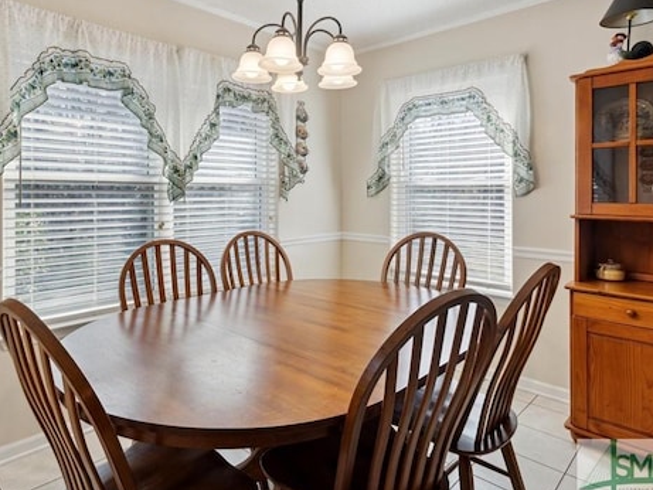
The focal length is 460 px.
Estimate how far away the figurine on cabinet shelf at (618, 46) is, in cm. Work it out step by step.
Edges: (620, 31), (614, 63)
True size ≈ 17.4 cm
Size in pixels = √((620 − 614)² + (63 − 31)²) = 33 px
Depth = focal length × true size ÷ size in pixels = 460 × 17.4 ÷ 33 = 242.5 cm
